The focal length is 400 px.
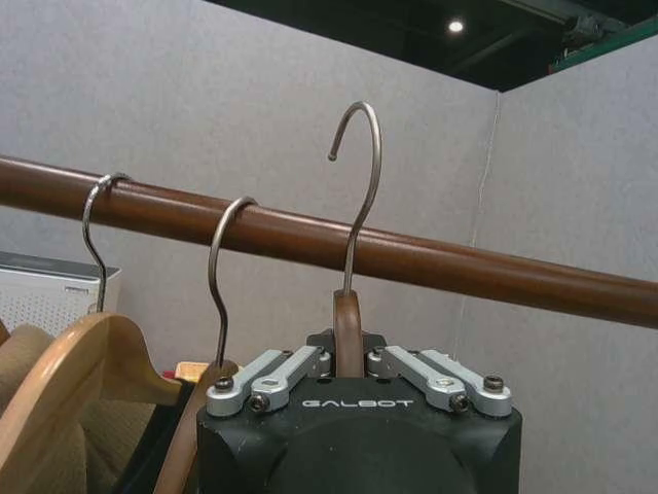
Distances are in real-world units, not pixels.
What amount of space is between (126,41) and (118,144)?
0.238 metres

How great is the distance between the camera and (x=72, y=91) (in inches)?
36.69

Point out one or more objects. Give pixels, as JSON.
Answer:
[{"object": "wooden hanger", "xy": [349, 334]}, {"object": "metal hook", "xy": [376, 171]}]

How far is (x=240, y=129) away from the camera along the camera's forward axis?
1.020 metres

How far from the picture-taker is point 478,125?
45.48 inches

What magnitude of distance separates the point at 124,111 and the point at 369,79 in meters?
0.616

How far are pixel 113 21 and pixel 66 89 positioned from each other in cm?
19.1

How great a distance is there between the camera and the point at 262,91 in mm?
1010

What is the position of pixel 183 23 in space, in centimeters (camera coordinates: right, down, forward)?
(-33.8, -54.1, 95.5)

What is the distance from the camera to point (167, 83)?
969 mm

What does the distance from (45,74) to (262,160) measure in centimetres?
52.4

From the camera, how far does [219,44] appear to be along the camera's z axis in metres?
0.975

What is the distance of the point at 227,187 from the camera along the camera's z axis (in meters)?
1.027

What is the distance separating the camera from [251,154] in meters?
1.034

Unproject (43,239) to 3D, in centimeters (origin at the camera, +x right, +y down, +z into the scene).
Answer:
(-68.2, -2.6, 96.8)
